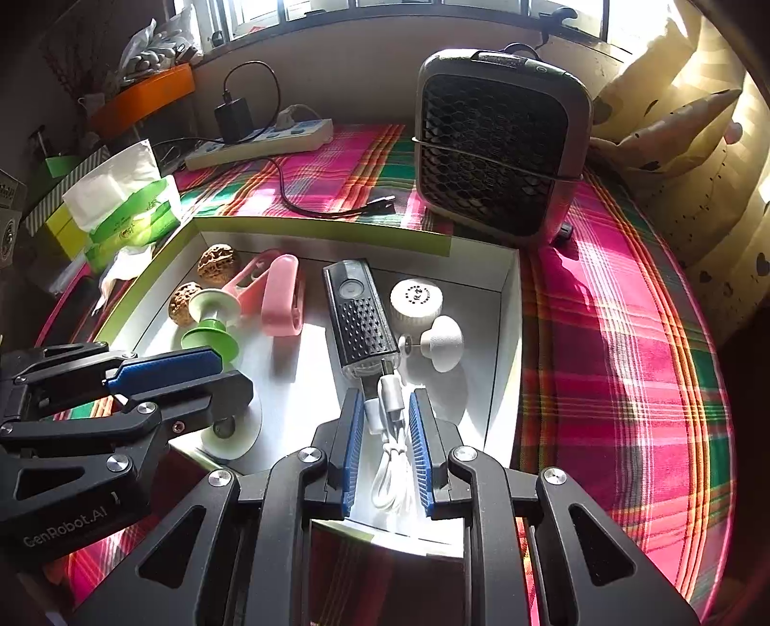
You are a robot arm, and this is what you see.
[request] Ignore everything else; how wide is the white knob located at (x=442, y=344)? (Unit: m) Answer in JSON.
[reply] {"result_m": 0.020}
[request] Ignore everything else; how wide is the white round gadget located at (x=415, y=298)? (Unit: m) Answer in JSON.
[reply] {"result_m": 0.025}
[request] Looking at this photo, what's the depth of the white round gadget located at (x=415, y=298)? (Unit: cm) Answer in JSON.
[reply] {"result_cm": 14.8}
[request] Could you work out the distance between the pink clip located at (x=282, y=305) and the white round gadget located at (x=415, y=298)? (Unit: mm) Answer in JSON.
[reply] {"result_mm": 69}
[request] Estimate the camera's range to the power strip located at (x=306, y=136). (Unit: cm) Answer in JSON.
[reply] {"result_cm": 31.8}
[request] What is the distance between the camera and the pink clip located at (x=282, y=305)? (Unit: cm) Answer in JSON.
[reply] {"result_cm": 14.9}
